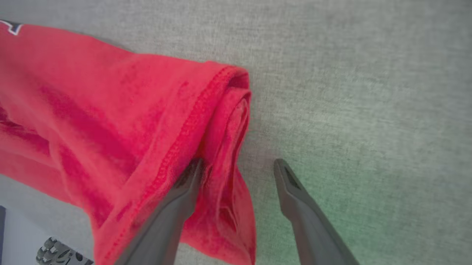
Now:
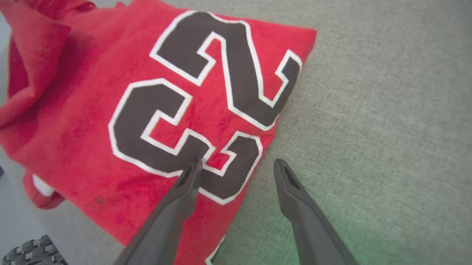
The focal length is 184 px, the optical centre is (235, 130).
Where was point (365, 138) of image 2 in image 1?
[201, 53]
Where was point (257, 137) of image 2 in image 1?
moved
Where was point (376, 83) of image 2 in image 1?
out of view
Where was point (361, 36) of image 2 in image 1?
out of view
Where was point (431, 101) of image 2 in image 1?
out of view
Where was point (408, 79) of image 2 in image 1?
out of view
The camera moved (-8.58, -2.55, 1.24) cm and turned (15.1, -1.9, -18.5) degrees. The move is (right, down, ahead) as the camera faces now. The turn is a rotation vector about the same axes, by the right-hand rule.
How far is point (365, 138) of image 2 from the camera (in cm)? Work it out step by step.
Same point in image 1: (201, 53)
Lens distortion: small
Corrected for the turn = (201, 53) rotated by (-15.1, 1.9, 18.5) degrees = (226, 100)
Parallax in x = 226 - 365 = -139 px
Pixels from centre = 226 - 235 = -9 px
Depth = (focal length × move right - pixels from centre × move ahead) / parallax = (184 × (-8.58) - (-9) × 1.24) / (-139) = (-1578.72 - (-11.16)) / (-139) = -1567.56 / (-139) = 11.3 cm
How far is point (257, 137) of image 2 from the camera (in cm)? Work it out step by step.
Same point in image 1: it moved, so can't triangulate
Estimated depth ≈ 10.6 cm
